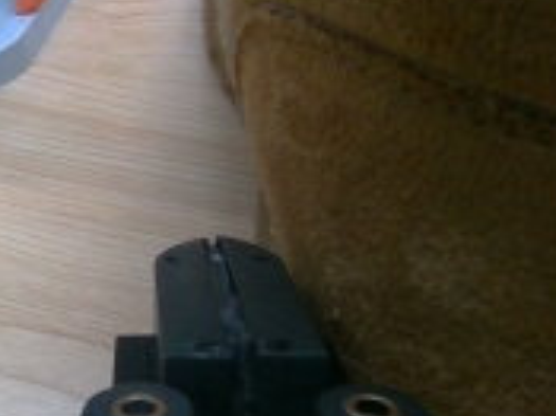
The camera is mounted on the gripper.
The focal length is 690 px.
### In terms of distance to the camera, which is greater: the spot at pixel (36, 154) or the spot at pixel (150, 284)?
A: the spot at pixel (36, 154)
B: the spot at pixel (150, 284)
A

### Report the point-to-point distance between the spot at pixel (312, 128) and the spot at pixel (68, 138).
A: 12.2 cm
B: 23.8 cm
A

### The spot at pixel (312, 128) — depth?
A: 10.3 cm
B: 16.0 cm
A

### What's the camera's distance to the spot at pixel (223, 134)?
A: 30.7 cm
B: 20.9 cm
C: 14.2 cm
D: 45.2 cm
B

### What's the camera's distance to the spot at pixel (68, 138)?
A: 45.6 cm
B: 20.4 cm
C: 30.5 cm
B

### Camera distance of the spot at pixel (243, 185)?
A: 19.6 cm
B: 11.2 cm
A

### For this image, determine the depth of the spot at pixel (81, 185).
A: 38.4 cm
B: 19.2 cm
B

